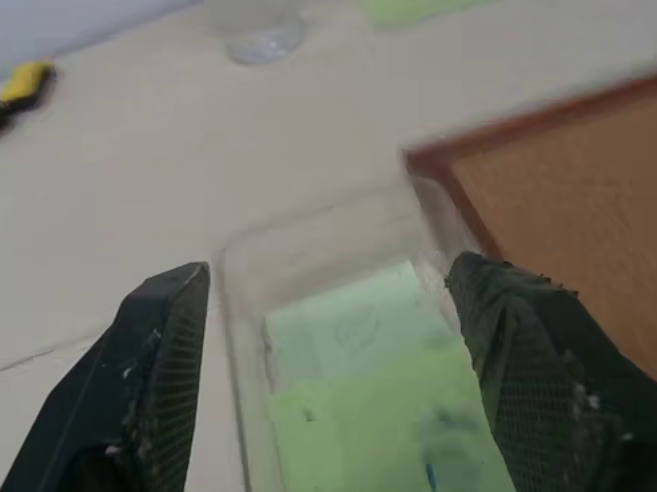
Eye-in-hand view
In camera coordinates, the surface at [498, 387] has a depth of 8.7 cm.
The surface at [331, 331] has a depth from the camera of 22.1 cm.
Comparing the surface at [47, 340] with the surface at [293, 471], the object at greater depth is the surface at [47, 340].
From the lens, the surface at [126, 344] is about 6.8 cm away.
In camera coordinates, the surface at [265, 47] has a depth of 41.8 cm.
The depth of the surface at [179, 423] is 7.6 cm.
